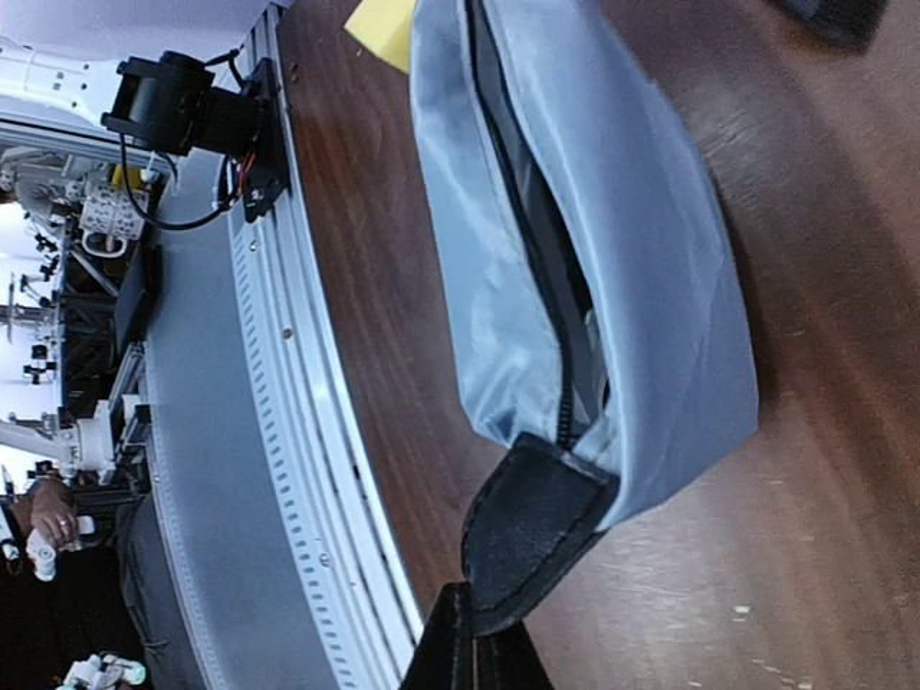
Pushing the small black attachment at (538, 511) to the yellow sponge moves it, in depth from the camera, farther
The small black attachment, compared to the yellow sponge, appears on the right side in the image.
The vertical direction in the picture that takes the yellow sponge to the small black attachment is down.
